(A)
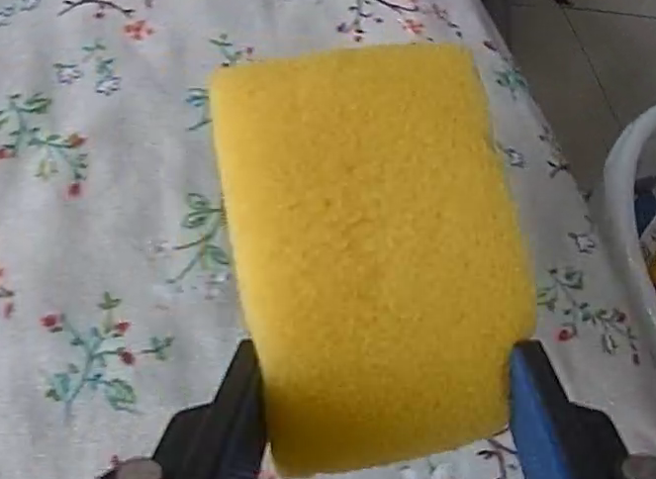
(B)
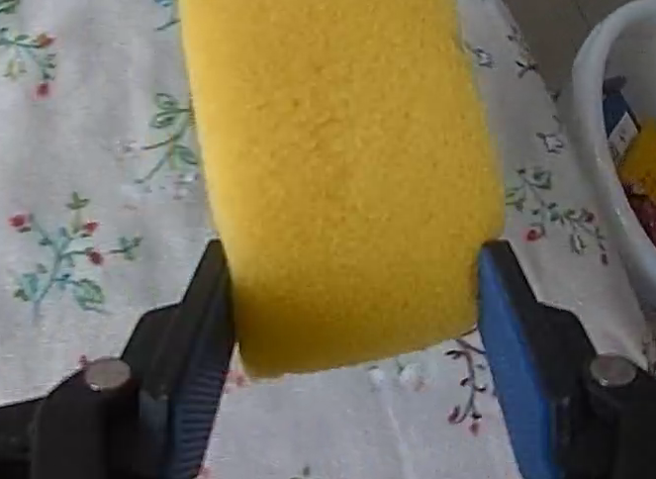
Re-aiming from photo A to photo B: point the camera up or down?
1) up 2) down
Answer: 2
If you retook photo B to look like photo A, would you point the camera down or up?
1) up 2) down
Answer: 1
